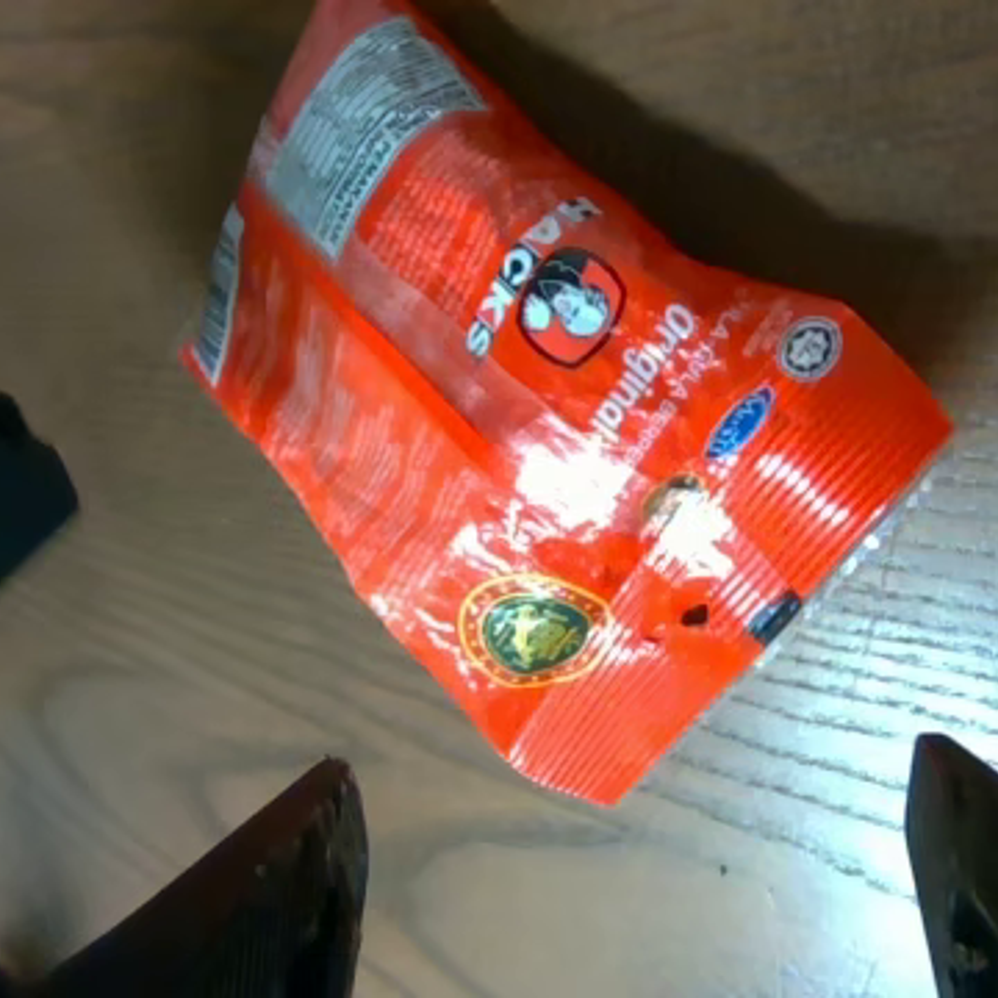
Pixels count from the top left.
### What left-right and up-down translation of the end effector aligns it with the barcode at [223, 273], leaving depth alone, in cm? No need to be exact.
8 centimeters left / 3 centimeters up

### How far off are the gripper fingertips from the red pouch, in cm? No need to be exact.
6 centimeters

### What's the approach distance from the fingertips to the barcode at [223, 273], in cm? No need to be exact.
12 centimeters

